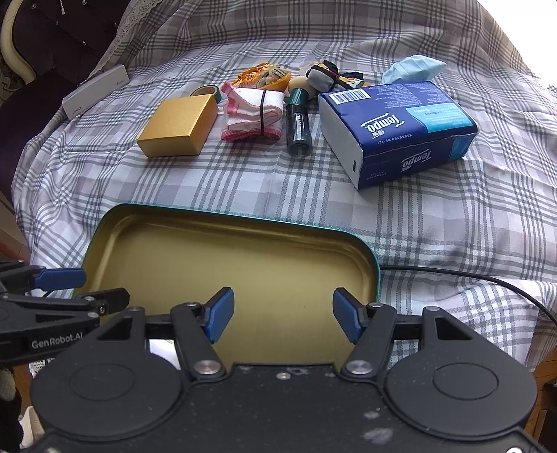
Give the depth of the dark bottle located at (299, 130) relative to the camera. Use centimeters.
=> 27.1
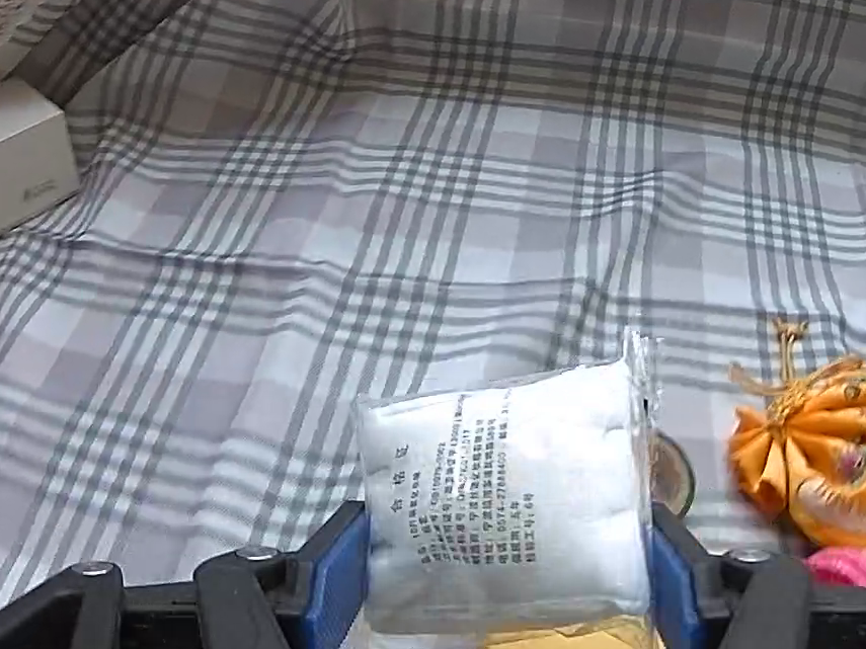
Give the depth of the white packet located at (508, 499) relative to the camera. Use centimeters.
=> 13.3
